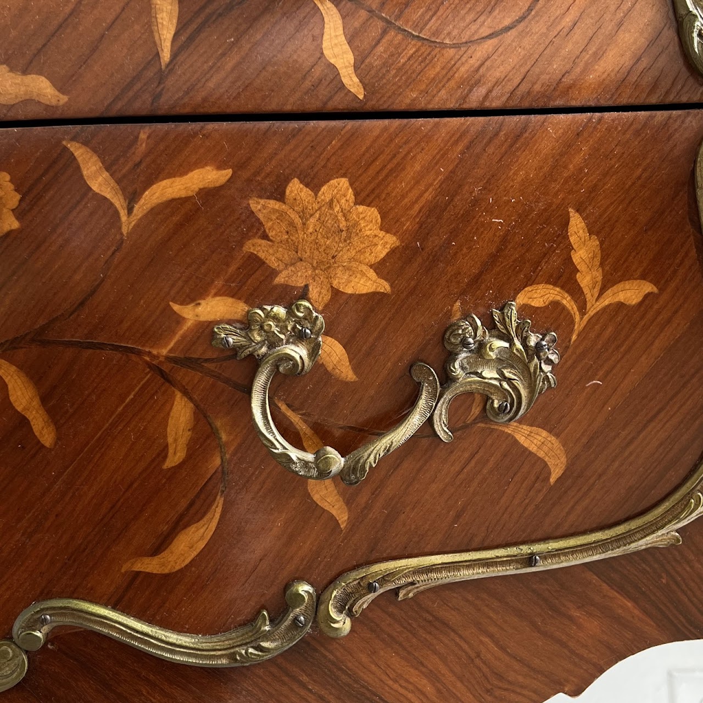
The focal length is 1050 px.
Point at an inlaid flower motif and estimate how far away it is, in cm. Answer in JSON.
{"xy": [323, 240], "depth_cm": 46.6}
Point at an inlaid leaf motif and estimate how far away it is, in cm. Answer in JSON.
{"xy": [150, 195], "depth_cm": 45.5}
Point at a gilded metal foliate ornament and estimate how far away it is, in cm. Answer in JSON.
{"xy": [299, 357], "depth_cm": 46.8}
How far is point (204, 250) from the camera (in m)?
0.462
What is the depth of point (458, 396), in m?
0.489
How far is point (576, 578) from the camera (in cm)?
52.3
